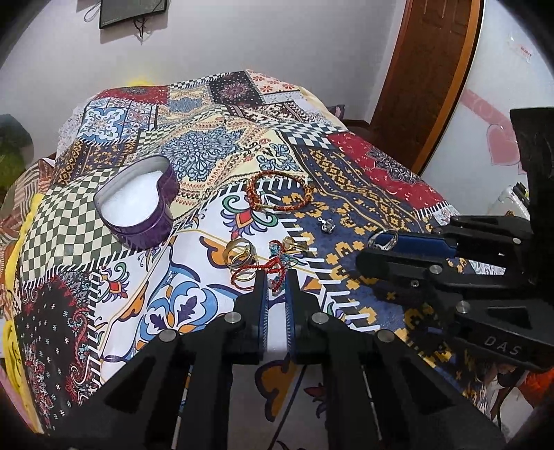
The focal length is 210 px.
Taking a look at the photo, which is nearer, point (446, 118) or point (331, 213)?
point (331, 213)

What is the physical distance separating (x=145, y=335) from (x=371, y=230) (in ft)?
0.603

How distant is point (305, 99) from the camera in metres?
0.581

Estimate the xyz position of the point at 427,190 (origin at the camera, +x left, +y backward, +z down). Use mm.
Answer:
(-221, -255, -48)

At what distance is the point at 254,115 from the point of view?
402 millimetres

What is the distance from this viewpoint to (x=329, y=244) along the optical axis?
154mm

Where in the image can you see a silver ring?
(382, 238)

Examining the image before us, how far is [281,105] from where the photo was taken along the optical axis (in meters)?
0.557

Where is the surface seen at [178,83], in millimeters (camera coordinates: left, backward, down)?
(360, -590, -507)

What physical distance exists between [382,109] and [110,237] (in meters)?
2.221

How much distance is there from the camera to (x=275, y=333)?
0.340 ft

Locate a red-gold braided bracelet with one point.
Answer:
(278, 192)

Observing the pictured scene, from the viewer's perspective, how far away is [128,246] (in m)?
0.170

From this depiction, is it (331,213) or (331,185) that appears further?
(331,185)

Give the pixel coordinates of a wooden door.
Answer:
(432, 69)

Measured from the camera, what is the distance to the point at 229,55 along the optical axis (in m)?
1.010

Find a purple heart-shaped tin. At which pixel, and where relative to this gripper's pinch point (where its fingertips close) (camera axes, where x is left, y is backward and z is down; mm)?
[137,204], offset (138, -46, -53)

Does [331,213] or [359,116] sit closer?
[331,213]

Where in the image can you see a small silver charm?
[327,225]

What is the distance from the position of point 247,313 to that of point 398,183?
268 millimetres

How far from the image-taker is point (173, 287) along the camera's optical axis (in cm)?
12.3

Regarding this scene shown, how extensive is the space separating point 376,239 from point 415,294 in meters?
0.047
